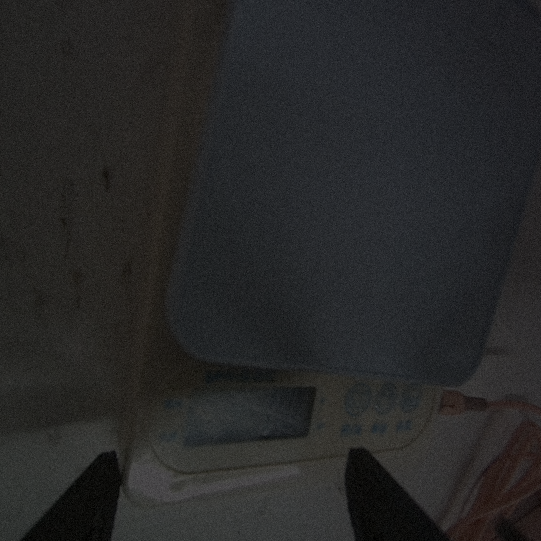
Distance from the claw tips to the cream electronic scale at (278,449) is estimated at 24 millimeters.
